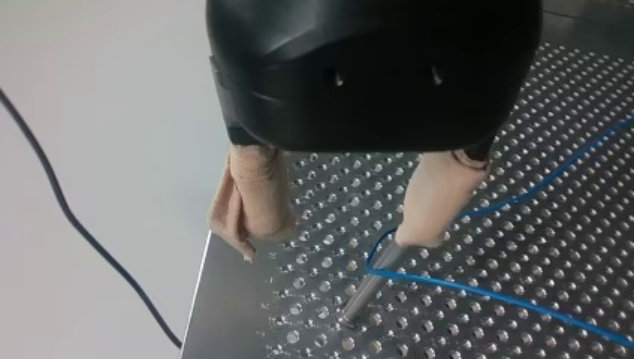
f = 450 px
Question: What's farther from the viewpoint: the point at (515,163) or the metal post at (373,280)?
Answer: The point at (515,163).

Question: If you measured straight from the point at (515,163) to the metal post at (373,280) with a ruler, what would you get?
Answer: 25 centimeters.

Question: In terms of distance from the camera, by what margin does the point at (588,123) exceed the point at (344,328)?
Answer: 16 centimeters.

